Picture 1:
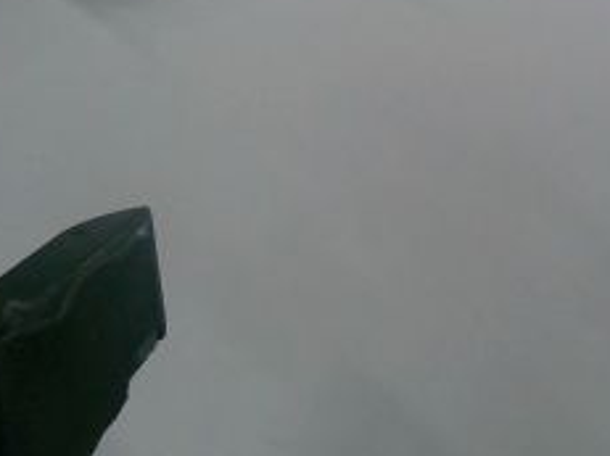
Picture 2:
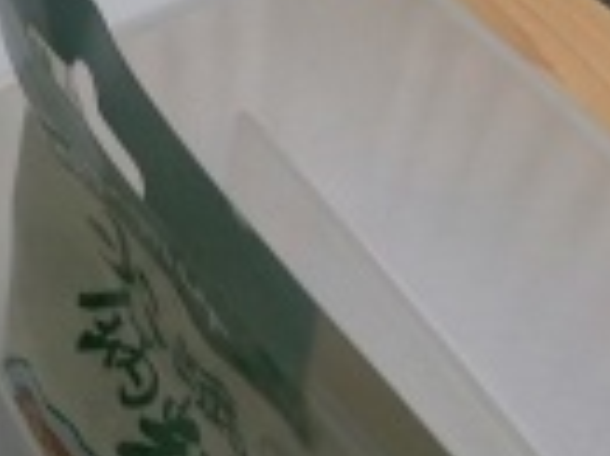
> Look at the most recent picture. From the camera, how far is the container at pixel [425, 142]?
24.5 centimetres
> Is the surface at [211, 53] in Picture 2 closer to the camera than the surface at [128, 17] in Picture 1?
yes
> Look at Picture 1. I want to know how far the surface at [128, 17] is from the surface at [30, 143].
8.3 centimetres
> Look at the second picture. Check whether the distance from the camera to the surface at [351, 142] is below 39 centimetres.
yes
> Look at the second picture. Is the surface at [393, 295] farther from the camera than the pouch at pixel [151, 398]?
yes
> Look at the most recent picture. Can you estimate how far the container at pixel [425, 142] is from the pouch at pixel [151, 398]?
10.3 centimetres
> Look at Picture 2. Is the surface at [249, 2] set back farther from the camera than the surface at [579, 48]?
no
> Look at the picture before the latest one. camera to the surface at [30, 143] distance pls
25.4 centimetres
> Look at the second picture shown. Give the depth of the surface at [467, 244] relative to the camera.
24.2 centimetres
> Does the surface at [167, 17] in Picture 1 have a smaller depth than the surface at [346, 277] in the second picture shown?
no
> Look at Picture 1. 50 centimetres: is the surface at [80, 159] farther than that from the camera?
no
